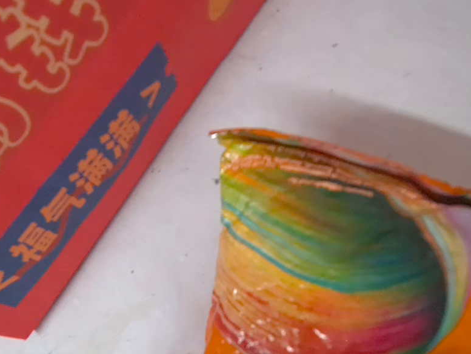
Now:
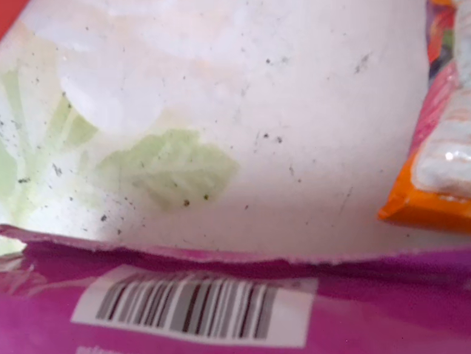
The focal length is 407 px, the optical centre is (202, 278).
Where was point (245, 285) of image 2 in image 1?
out of view
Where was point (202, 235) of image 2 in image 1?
out of view
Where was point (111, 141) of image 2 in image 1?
out of view
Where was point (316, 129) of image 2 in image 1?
out of view
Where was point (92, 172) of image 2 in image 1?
out of view
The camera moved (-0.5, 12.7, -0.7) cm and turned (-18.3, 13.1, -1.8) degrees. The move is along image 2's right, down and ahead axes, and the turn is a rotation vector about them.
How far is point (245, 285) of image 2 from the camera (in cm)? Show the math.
In image 1: out of view, so can't triangulate
Depth ~ 7.9 cm
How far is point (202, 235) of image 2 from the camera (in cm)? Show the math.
In image 1: out of view, so can't triangulate
Depth ~ 15.1 cm
